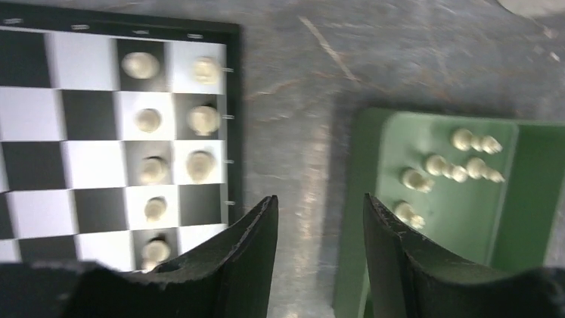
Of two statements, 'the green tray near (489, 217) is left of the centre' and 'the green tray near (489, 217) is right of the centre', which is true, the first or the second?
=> the second
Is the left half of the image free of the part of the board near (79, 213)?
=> no
